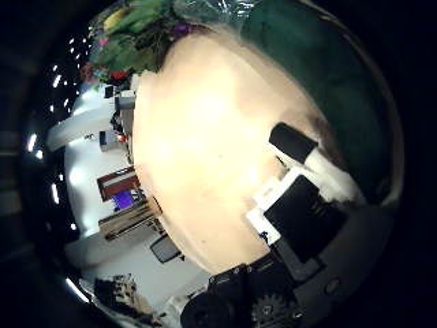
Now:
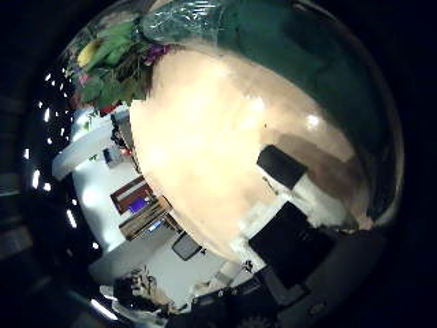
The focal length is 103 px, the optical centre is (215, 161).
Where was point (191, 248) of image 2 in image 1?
[170, 251]
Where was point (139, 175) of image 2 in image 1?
[130, 165]
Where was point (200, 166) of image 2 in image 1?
[237, 181]
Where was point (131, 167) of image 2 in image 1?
[124, 155]
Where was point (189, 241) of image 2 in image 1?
[169, 243]
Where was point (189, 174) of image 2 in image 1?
[208, 187]
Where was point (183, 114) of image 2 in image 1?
[237, 96]
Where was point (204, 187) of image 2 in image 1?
[229, 210]
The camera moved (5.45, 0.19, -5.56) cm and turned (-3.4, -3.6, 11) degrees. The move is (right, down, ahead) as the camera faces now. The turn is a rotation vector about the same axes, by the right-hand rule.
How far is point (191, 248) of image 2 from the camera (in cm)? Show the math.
Same point in image 1: (170, 251)
Lens distortion: too large to triangulate
Depth ≈ 154.6 cm
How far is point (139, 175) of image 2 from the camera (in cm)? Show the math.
Same point in image 1: (130, 165)
Lens distortion: too large to triangulate
Depth ≈ 351.3 cm
